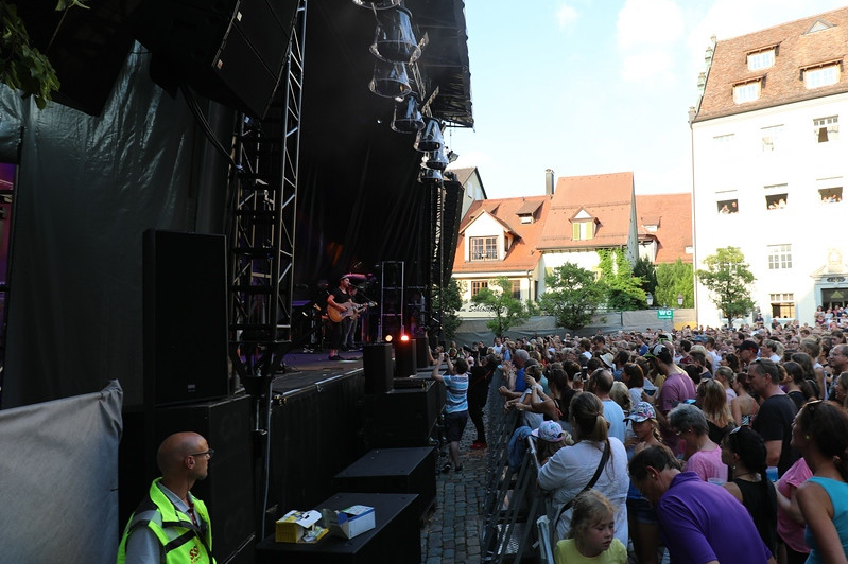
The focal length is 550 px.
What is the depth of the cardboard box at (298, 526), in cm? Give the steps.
Edges: (275, 531), (327, 530)
Real size: about 40.5 cm
Size in pixels = sqrt((327 - 275)^2 + (531 - 530)^2) = 52 px
Depth = focal length * real size / size in pixels = 550 * 40.5 / 52 = 428.4 cm
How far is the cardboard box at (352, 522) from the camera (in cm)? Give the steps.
Edges: (327, 525), (375, 518)
Real size: about 38.7 cm
Size in pixels = sqrt((375 - 327)^2 + (525 - 518)^2) = 49 px
Depth = focal length * real size / size in pixels = 550 * 38.7 / 49 = 434.4 cm
